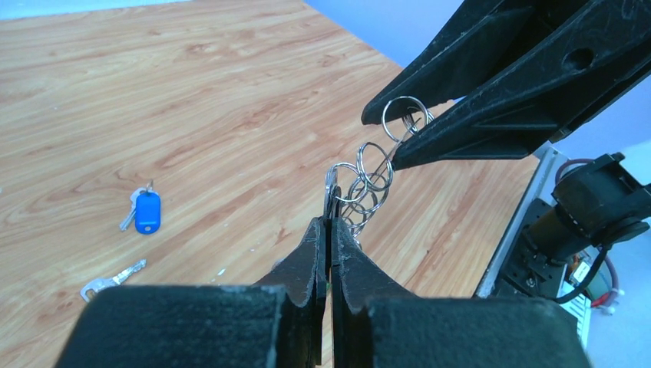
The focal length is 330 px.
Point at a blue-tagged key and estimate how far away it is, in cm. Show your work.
Pixel: (147, 201)
Opposite edges: (136, 209), (160, 209)
Size in the image = 160 - 136 = 24 px
Actual size: about 2.3 cm
Distance = focal length * actual size / size in the image = 330 * 2.3 / 24 = 31.6 cm
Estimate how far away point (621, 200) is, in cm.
35.1
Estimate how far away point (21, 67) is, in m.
0.411
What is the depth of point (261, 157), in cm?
43.1
